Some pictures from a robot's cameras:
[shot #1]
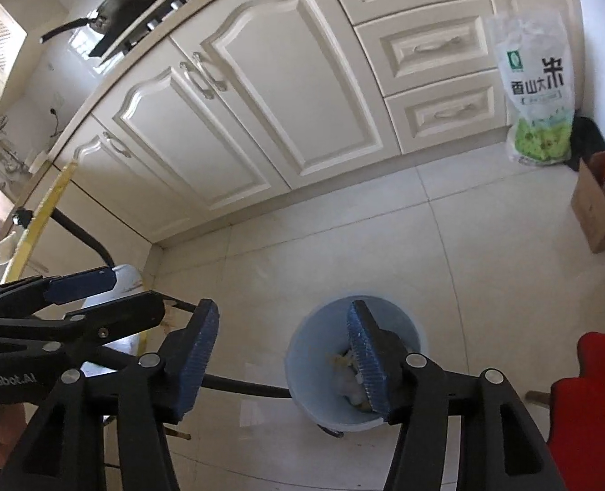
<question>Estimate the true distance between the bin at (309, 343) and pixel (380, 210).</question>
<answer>50.7 cm</answer>
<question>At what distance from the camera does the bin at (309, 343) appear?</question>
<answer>51.8 cm</answer>
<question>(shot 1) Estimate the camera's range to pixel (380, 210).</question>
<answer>85.8 cm</answer>
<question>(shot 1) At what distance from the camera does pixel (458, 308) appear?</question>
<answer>60.1 cm</answer>
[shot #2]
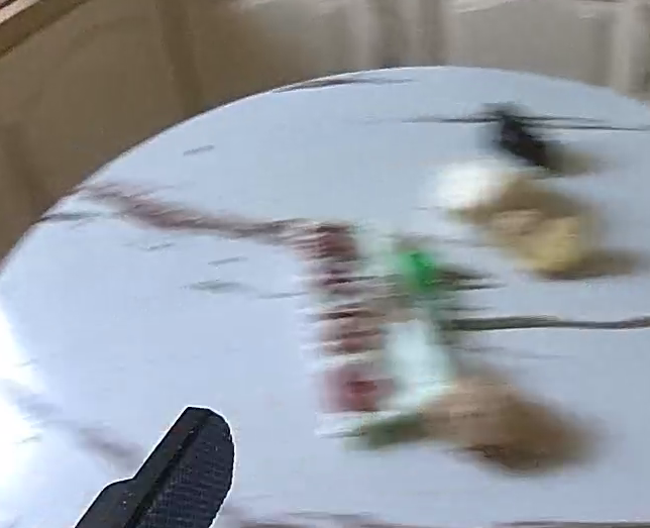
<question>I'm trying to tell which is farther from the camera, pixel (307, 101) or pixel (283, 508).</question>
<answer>pixel (307, 101)</answer>
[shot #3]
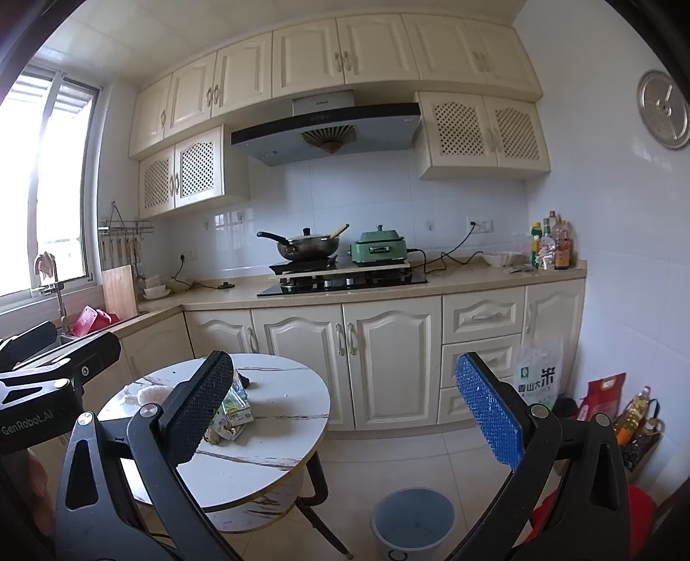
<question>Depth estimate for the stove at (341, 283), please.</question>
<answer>114.0 cm</answer>
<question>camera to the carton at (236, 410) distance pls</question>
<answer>38.1 cm</answer>
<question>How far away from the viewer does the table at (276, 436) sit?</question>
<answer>36.9 cm</answer>
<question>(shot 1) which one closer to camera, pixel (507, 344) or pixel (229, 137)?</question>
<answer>pixel (507, 344)</answer>
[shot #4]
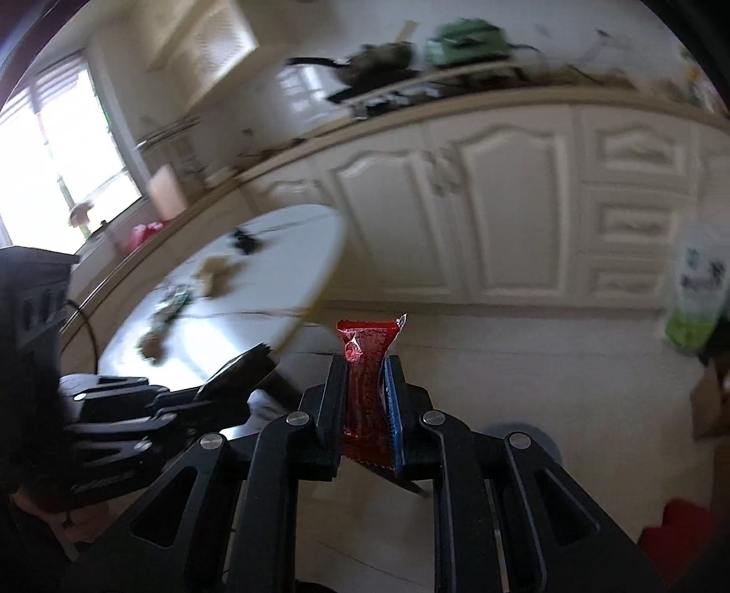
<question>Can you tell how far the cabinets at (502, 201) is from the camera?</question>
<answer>66.5 cm</answer>
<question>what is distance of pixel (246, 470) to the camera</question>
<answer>6.5 cm</answer>
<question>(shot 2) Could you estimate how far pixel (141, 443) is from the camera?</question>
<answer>27.5 cm</answer>
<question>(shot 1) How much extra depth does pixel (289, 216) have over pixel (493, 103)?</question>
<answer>41.0 cm</answer>
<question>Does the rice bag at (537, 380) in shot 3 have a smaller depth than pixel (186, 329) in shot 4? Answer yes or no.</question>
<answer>no</answer>
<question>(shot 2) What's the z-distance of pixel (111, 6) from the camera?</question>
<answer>85.5 cm</answer>
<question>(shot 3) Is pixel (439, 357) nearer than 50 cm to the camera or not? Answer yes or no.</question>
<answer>no</answer>
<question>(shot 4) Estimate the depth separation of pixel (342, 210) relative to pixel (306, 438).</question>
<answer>84.9 cm</answer>
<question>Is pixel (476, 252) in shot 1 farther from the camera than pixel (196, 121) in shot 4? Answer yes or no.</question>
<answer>no</answer>
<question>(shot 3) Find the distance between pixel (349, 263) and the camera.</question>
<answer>124.0 cm</answer>
